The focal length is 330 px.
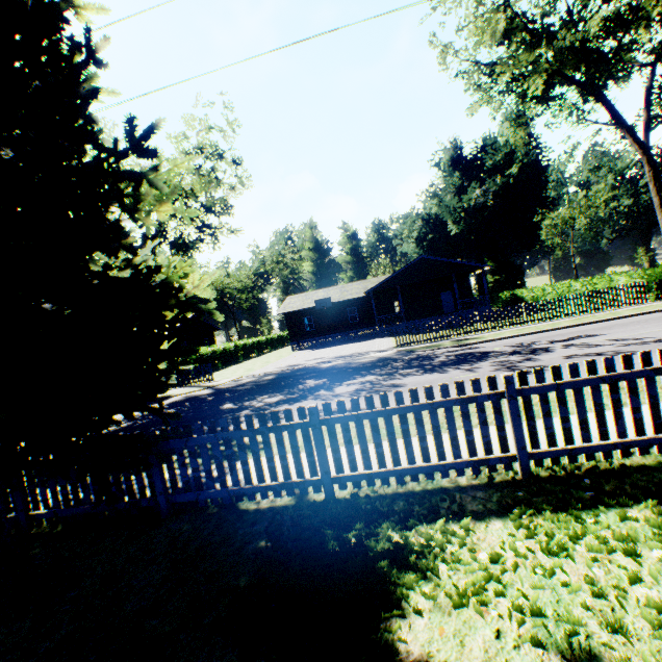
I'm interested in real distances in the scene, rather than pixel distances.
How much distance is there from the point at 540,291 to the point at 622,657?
32.4m

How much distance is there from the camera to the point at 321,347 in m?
35.8

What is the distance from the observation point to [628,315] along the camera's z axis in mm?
14935

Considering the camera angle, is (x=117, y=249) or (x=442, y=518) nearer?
(x=442, y=518)

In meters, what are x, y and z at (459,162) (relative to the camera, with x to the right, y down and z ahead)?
(16.36, -21.43, 42.54)

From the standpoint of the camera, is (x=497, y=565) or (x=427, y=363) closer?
(x=497, y=565)

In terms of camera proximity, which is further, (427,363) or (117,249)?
(427,363)

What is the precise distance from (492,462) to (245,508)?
3.41 metres

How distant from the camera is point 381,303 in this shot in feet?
118

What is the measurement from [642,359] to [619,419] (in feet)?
2.49

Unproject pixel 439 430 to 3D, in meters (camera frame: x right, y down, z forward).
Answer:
(1.40, 1.29, 4.32)

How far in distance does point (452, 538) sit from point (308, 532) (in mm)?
1534

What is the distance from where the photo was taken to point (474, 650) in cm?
224

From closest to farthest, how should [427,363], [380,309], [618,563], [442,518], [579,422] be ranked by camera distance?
[618,563] < [442,518] < [579,422] < [427,363] < [380,309]

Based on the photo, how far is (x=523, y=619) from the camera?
235cm

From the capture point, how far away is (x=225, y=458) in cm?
663

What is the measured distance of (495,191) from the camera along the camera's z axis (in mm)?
38516

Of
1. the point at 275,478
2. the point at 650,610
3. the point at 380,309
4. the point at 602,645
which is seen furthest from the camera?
the point at 380,309

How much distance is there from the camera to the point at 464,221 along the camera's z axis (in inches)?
1549

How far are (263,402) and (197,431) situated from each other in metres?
7.30

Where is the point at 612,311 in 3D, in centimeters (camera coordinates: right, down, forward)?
(1433, -98, 1703)

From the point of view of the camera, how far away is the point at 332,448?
4547 millimetres

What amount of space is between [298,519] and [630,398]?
426 cm
